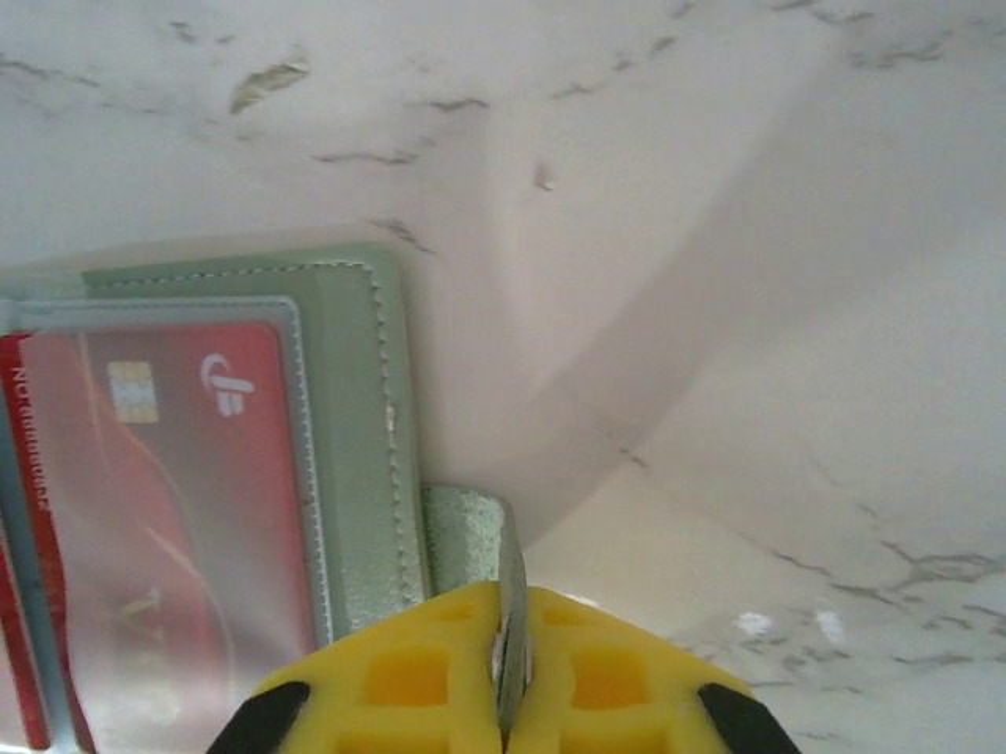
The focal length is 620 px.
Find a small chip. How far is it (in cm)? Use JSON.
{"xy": [134, 382], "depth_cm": 10.7}
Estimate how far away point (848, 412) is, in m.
0.090
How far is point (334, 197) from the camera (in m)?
0.101
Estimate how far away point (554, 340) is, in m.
0.098
